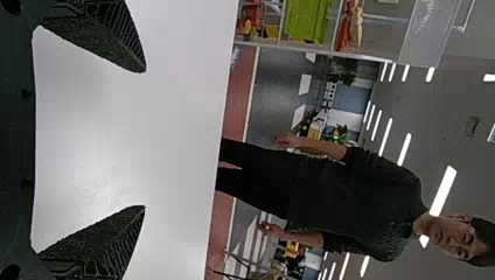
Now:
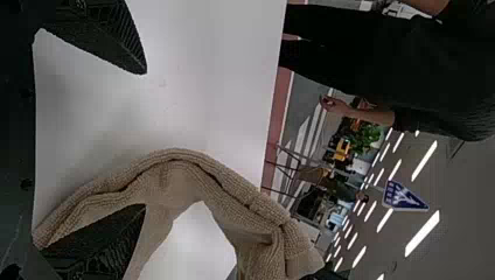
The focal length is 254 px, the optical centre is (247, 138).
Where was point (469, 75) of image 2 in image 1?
[370, 208]
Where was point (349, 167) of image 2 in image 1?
[302, 262]
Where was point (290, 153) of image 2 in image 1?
[238, 259]
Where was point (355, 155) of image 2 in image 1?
[306, 250]
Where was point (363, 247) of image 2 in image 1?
out of view
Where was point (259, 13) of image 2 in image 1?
[189, 221]
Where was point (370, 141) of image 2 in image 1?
hidden
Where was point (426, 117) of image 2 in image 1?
[348, 240]
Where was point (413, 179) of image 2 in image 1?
[362, 275]
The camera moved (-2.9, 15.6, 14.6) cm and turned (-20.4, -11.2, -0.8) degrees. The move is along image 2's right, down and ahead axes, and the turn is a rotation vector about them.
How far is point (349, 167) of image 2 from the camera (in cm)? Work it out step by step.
Same point in image 1: (302, 262)
Lens distortion: small
With the camera's turn undone = (302, 262) rotated by (20.4, 11.2, 0.8) degrees = (348, 168)
Parallax in x = 348 - 349 = -1 px, too small to triangulate
Depth by eye ~ 758.7 cm
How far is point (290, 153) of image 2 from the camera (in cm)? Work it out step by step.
Same point in image 1: (238, 259)
Lens distortion: small
With the camera's turn undone = (238, 259) rotated by (20.4, 11.2, 0.8) degrees = (286, 161)
Parallax in y = 161 - 153 = 8 px, too small to triangulate
Depth by eye ~ 378.6 cm
